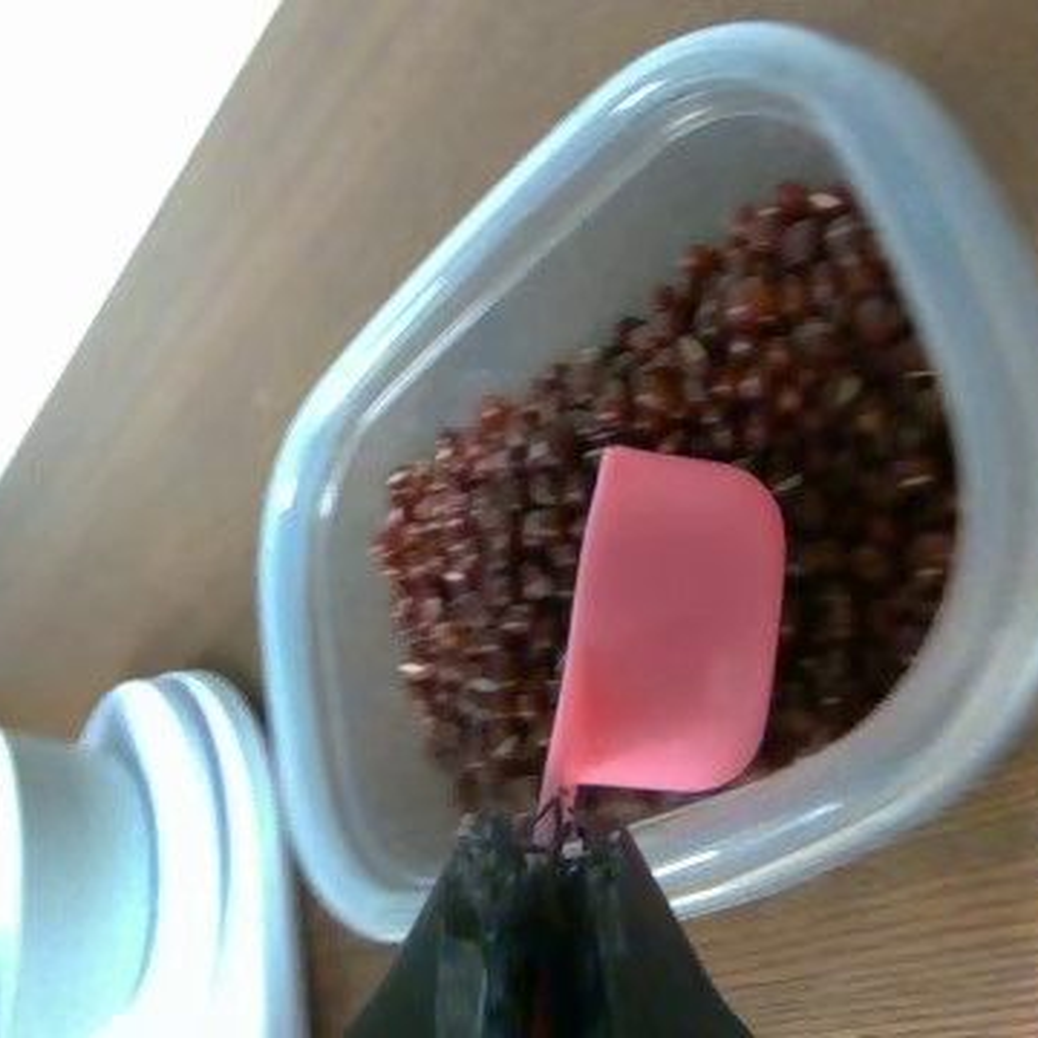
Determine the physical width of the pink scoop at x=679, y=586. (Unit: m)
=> 0.025
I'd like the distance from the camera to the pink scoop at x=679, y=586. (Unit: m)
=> 0.110
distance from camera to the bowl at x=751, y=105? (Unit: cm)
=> 13.5
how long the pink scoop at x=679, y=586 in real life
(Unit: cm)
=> 3.9
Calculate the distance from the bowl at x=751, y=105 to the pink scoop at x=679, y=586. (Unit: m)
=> 0.073
